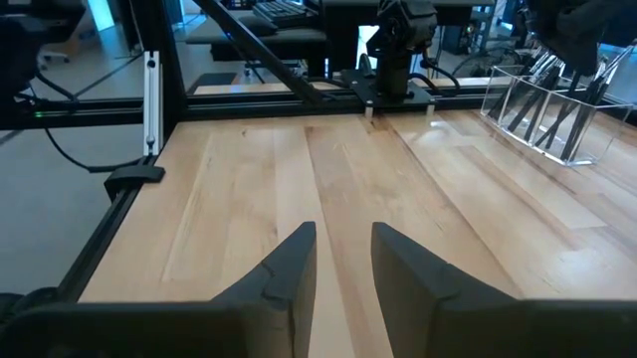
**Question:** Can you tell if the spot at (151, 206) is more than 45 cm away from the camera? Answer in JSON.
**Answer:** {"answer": false}

